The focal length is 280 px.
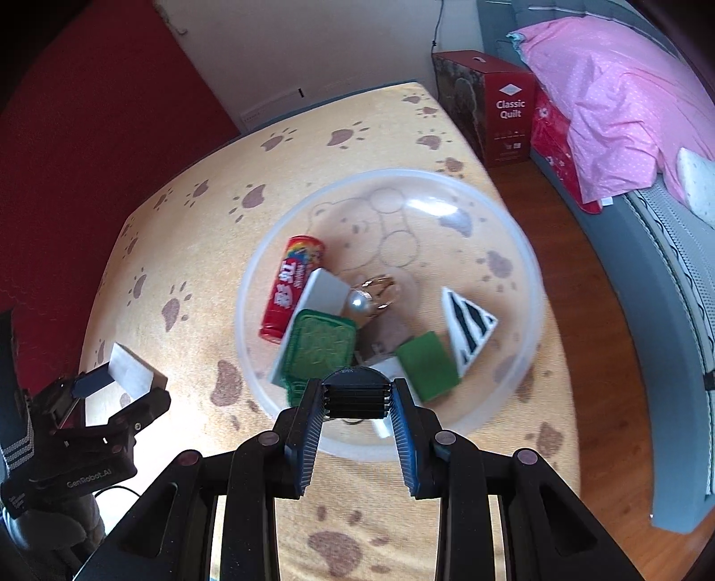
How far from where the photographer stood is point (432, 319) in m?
0.196

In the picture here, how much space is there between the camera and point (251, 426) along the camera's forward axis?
203 mm

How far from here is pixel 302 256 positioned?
216mm

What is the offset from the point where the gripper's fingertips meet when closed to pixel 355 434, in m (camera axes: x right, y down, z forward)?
(-0.003, 0.045, 0.046)

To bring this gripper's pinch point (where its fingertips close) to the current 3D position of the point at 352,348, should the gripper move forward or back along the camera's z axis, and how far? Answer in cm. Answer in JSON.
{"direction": "forward", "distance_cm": 3.9}

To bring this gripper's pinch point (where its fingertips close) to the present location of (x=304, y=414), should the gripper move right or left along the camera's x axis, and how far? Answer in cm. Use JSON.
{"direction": "left", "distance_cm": 2.0}

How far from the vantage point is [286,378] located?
16.0cm

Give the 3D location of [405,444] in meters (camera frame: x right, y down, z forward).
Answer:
(0.015, 0.041, 0.080)

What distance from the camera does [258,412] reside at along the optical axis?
0.676 ft

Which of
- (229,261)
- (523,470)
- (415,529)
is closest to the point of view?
(523,470)

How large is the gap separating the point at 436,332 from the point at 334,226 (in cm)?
14.2

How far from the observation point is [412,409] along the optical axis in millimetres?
93

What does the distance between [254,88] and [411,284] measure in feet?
5.465

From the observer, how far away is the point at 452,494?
5.4cm

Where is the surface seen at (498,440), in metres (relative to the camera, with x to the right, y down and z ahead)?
(0.092, 0.083, 0.151)

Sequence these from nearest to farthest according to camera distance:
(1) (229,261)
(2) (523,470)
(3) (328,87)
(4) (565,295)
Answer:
(2) (523,470)
(1) (229,261)
(4) (565,295)
(3) (328,87)

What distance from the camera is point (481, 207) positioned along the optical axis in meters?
0.188

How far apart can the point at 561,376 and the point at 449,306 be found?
0.326 ft

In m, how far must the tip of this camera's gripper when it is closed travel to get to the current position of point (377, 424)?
0.037

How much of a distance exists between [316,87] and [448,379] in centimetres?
169.1

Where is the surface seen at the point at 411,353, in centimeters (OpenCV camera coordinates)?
(3.2, 2.4, 16.9)

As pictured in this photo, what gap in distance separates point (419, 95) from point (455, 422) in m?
0.453

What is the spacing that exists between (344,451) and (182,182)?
584 mm

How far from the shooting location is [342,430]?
17.8 centimetres

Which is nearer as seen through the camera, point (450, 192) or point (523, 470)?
point (523, 470)

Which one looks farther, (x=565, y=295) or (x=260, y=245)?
(x=565, y=295)

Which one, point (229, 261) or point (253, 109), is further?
point (253, 109)
